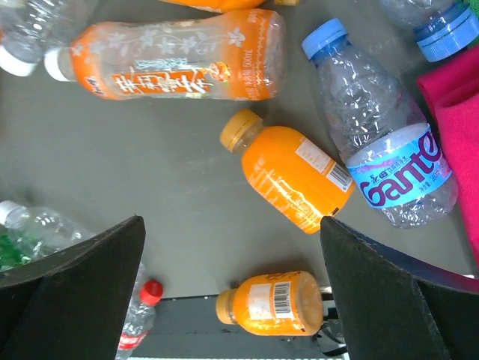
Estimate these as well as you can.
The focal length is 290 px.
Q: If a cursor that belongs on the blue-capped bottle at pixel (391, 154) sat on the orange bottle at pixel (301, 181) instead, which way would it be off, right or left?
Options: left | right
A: left
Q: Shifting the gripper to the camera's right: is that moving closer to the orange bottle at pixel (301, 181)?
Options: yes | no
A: yes
